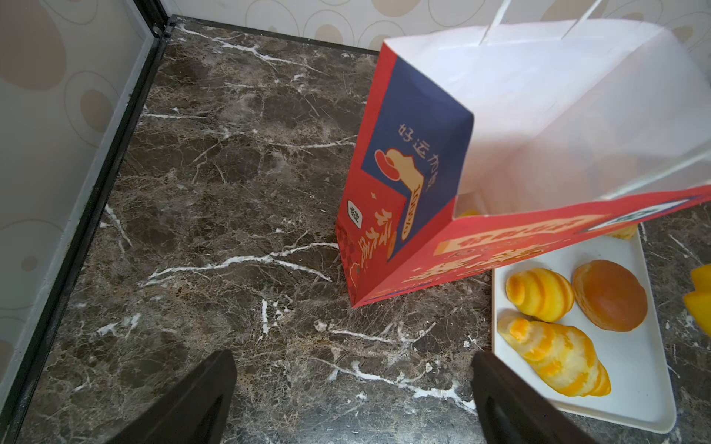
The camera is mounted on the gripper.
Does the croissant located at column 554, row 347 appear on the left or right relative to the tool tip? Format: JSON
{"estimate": "right"}
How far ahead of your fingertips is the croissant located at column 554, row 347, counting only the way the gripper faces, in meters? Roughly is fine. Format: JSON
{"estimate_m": 0.15}
